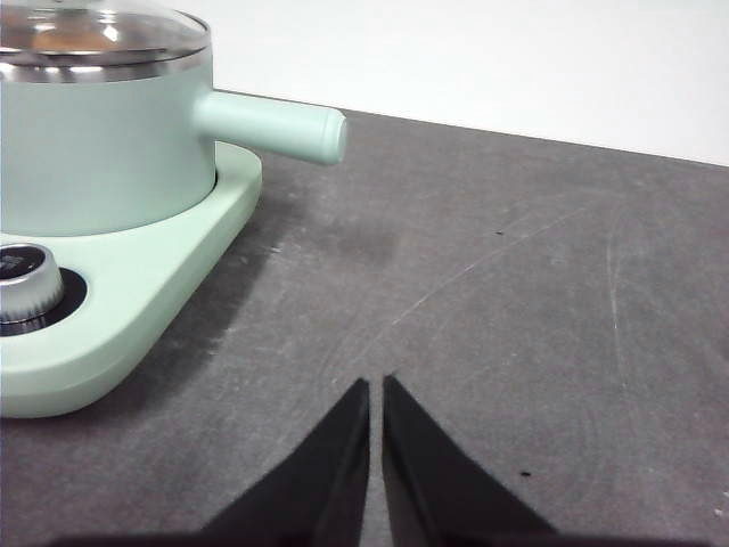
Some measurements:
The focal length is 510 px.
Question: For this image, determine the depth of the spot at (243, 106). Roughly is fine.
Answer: The distance from the camera to the spot at (243, 106) is 29 cm.

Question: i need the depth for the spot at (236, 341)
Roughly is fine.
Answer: Relative to the camera, the spot at (236, 341) sits at a depth of 30 cm.

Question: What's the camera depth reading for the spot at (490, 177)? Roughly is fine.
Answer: The camera is separated from the spot at (490, 177) by 56 cm.

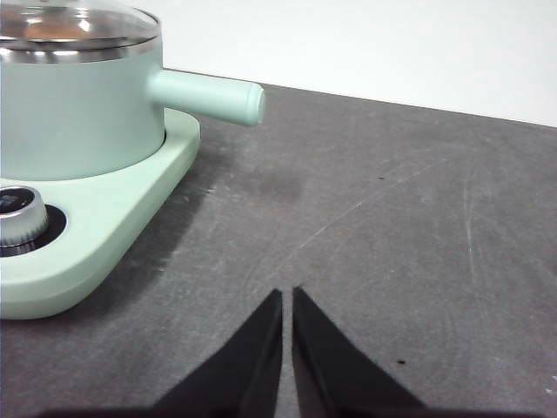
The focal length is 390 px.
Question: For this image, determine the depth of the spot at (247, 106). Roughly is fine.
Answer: The distance from the camera to the spot at (247, 106) is 28 cm.

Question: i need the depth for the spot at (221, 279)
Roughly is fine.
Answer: Relative to the camera, the spot at (221, 279) sits at a depth of 29 cm.

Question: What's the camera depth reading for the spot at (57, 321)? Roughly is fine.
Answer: The camera is separated from the spot at (57, 321) by 24 cm.

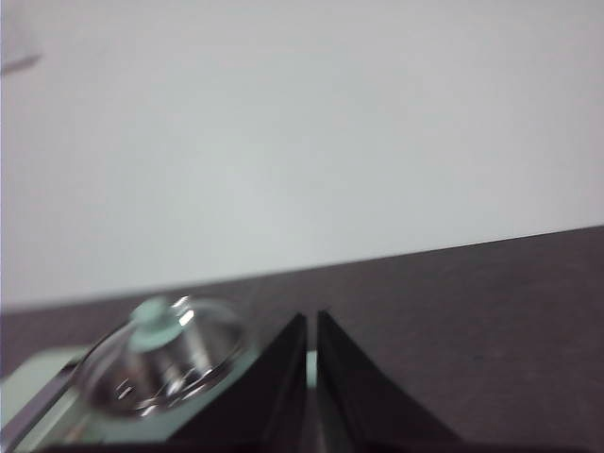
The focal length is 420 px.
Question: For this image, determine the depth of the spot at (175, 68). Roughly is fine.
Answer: The distance from the camera to the spot at (175, 68) is 71 cm.

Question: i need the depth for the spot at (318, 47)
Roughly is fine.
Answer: Relative to the camera, the spot at (318, 47) sits at a depth of 67 cm.

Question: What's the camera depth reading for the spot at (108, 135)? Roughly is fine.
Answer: The camera is separated from the spot at (108, 135) by 77 cm.

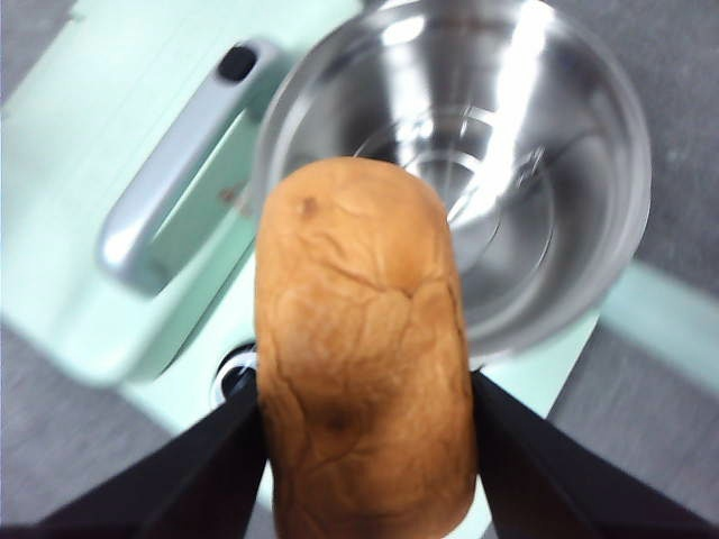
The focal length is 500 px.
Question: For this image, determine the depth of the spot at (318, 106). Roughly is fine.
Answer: The distance from the camera to the spot at (318, 106) is 22 cm.

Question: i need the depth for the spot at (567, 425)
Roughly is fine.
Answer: Relative to the camera, the spot at (567, 425) sits at a depth of 30 cm.

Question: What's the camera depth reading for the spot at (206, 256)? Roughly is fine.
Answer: The camera is separated from the spot at (206, 256) by 27 cm.

